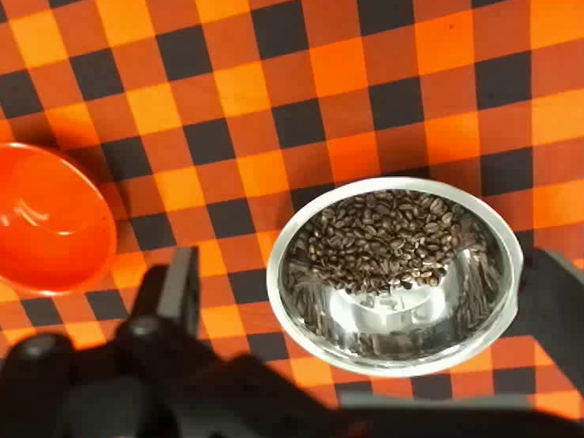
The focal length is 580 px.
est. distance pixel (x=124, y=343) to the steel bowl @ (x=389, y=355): 0.45m
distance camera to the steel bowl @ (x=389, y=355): 0.53m
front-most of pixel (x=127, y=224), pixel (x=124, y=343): pixel (x=124, y=343)
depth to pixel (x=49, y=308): 0.63m
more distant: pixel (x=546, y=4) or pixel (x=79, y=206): pixel (x=79, y=206)
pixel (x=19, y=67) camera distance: 0.49m
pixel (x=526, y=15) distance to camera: 0.43m
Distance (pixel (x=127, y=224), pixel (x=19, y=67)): 0.17m
